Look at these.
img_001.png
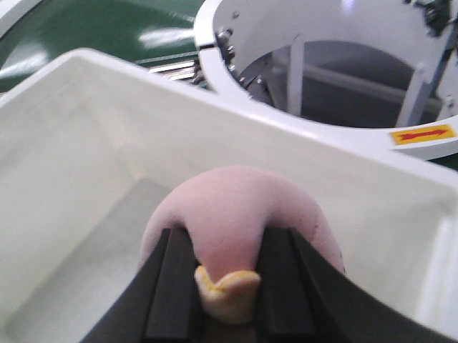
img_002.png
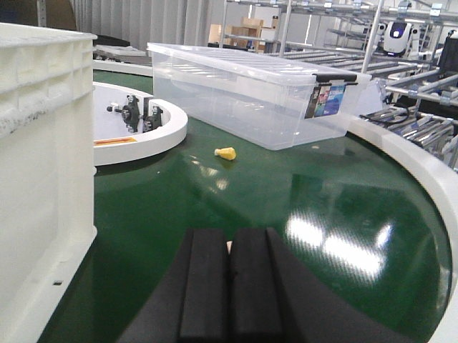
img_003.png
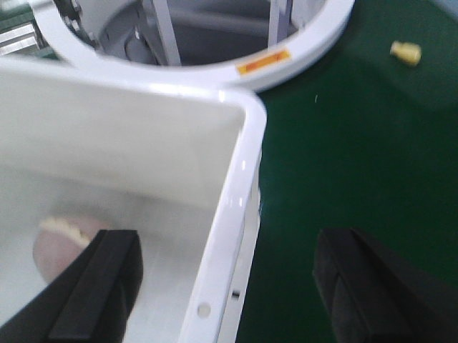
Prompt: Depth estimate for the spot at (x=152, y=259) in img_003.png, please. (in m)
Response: About 0.408 meters.

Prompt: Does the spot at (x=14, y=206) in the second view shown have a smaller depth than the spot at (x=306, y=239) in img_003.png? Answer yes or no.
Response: Yes.

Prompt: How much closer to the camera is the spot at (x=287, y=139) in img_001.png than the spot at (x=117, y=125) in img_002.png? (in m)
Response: 0.804 meters.

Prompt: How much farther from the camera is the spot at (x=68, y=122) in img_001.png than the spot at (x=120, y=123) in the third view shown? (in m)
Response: 0.085 meters.

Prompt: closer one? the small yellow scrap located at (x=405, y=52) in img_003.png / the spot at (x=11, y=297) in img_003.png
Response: The spot at (x=11, y=297) in img_003.png.

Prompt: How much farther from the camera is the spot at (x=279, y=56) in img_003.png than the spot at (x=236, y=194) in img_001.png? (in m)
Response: 0.432 meters.

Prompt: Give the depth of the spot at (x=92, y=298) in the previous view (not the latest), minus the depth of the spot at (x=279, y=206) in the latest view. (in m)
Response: -0.121 meters.

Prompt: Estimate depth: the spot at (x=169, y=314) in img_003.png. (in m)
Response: About 0.377 meters.

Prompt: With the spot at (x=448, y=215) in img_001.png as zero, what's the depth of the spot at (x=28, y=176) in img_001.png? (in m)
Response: About 0.151 meters.

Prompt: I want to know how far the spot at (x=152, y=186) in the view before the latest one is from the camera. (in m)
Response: About 0.558 meters.

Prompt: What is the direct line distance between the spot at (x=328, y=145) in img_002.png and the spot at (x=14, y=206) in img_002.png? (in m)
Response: About 0.756 meters.

